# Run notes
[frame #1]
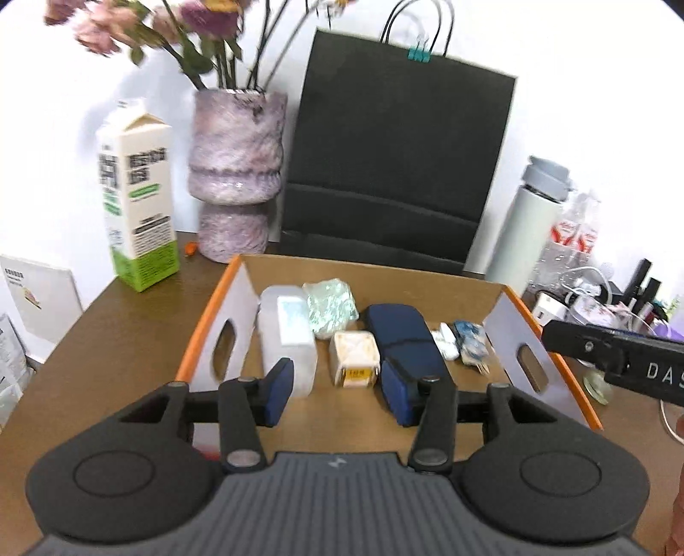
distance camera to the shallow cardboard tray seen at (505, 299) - 354 mm
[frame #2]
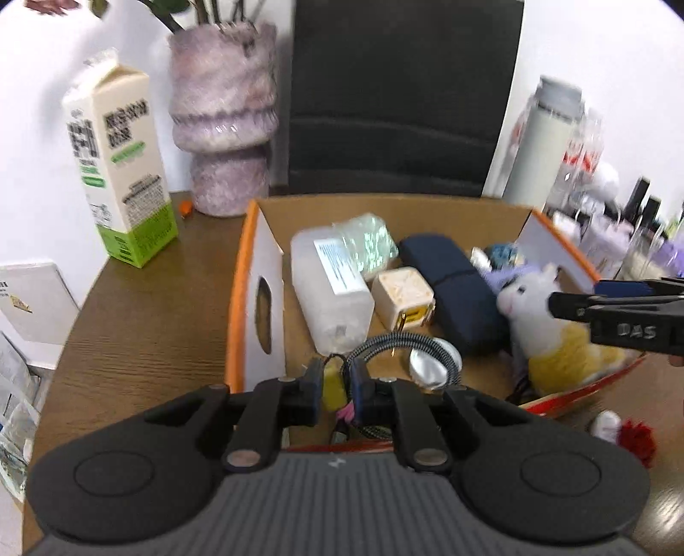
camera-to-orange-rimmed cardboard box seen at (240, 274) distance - 203 mm
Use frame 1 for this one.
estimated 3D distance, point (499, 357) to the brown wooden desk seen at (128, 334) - 423 mm
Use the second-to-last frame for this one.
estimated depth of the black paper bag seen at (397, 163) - 354 mm
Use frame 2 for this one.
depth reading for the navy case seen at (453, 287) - 263 mm
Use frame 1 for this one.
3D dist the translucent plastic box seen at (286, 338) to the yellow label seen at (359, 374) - 79 mm
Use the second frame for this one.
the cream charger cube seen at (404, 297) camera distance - 250 mm
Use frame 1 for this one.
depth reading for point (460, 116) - 315 mm
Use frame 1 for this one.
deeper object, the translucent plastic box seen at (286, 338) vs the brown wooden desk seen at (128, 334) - the brown wooden desk
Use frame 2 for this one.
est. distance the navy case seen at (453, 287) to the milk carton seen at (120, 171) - 321 mm
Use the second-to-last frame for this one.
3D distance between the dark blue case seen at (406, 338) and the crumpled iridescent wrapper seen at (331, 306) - 78 mm
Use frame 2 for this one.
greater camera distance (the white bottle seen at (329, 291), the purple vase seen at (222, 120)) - the purple vase
